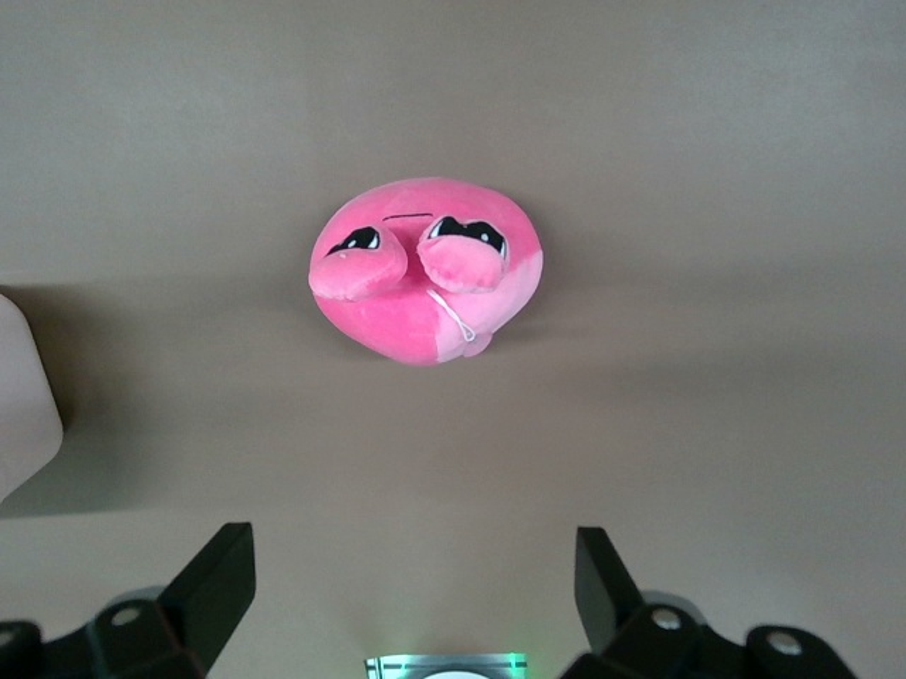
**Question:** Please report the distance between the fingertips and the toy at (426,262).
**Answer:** 0.193 m

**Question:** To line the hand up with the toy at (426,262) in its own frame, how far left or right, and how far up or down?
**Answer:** left 0.005 m / up 0.087 m

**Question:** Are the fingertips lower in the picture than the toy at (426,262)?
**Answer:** yes

